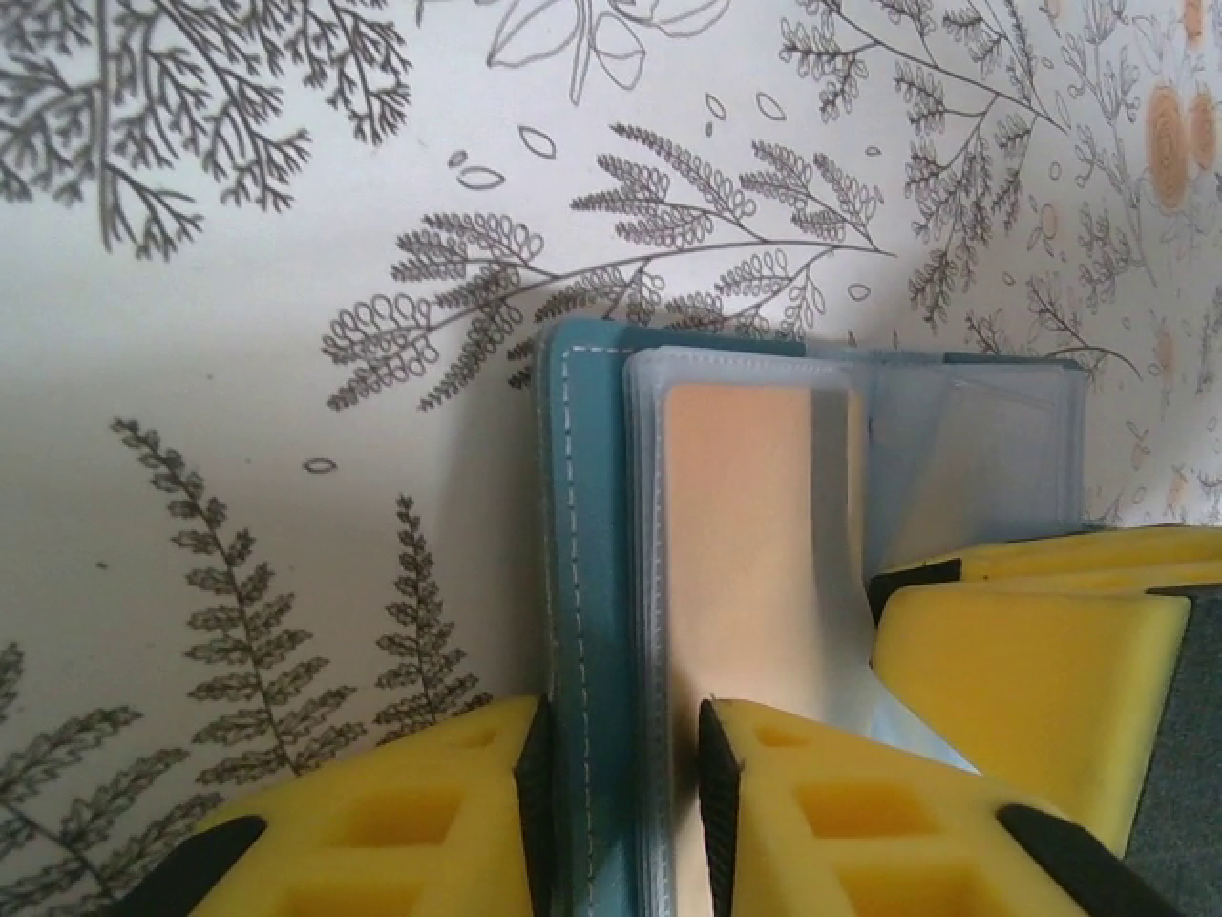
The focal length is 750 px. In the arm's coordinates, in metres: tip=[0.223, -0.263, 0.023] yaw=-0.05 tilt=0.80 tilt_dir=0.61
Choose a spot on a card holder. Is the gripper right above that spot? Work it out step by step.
Card holder: pixel (583, 575)
Spot straight below the gripper: (631, 732)
Gap right in the picture ~ -0.009 m
Gap up in the picture ~ 0.021 m
Picture right, in the arm's axes = (cos(yaw), sin(yaw)) = (cos(-0.05), sin(-0.05)) = (0.999, -0.050)
Picture up, in the arm's axes = (-sin(yaw), cos(yaw)) = (0.050, 0.999)
Move = gap right * picture right + gap up * picture up = -0.009 * (0.999, -0.050) + 0.021 * (0.050, 0.999) = (-0.008, 0.021) m
Target = tip + move = (0.223, -0.263) + (-0.008, 0.021) = (0.215, -0.242) m
Distance to move = sqrt((-0.008)**2 + 0.021**2) = 0.022 m
Lined up (within 0.02 m)? 0.022 >= 0.02, so no
